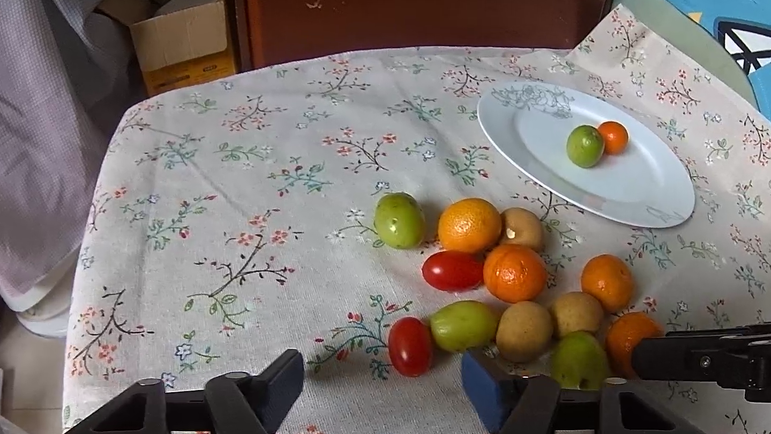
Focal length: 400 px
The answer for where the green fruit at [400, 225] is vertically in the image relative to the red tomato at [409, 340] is up.
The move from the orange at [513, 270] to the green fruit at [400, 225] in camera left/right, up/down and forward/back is 0.053 metres left, 0.023 metres up and 0.026 metres forward.
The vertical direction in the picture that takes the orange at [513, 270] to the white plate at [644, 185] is up.
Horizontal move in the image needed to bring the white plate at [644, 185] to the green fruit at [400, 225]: left.
